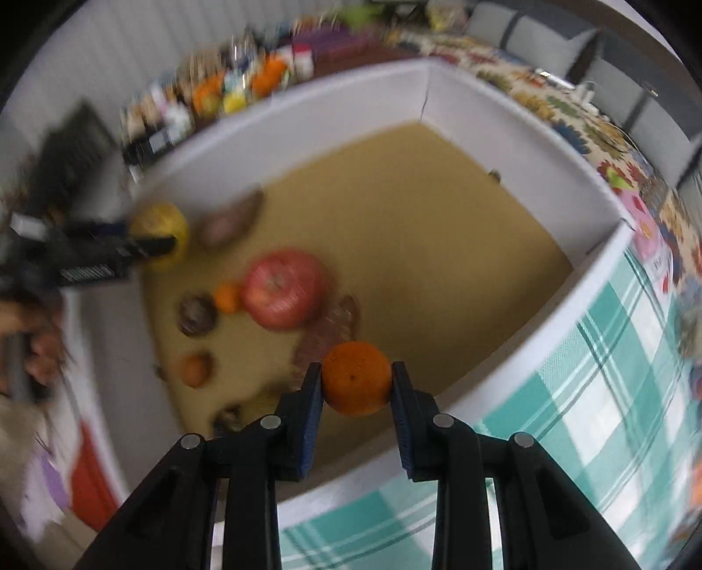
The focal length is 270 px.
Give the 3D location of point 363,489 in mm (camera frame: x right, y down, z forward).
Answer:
(4, 88, 104)

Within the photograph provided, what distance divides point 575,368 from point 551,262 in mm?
117

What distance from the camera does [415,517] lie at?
17.2 cm

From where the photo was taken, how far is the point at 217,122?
45.4 cm

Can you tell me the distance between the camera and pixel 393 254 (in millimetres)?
251

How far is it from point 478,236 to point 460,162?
0.11 m

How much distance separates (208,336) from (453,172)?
32.6 centimetres

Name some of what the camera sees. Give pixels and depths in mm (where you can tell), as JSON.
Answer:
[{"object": "checked table", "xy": [614, 395]}, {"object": "small orange", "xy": [356, 378], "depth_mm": 105}]

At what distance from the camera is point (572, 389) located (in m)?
0.19

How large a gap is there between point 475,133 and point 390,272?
21.4 centimetres

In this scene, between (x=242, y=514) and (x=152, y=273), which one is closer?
(x=242, y=514)

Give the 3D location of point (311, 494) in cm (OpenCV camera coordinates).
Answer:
(-2.1, 9.2, 10.4)

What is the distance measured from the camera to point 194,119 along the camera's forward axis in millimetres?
465

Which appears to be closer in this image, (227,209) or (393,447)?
(393,447)

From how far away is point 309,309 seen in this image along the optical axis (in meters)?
0.19

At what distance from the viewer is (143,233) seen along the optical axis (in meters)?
0.18

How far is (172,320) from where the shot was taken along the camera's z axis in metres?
0.24
